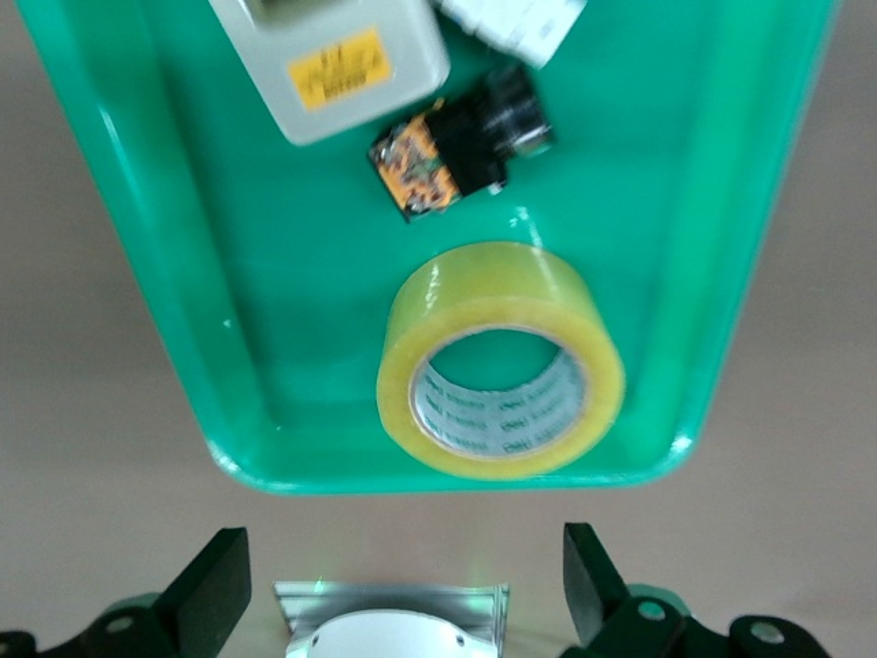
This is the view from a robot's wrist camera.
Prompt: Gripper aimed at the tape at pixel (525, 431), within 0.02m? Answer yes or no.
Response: No

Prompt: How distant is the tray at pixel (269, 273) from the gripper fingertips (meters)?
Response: Around 0.152m

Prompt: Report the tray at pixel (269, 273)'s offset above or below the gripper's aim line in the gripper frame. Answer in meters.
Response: Up by 0.084m

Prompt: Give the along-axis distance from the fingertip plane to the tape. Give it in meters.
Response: Around 0.112m

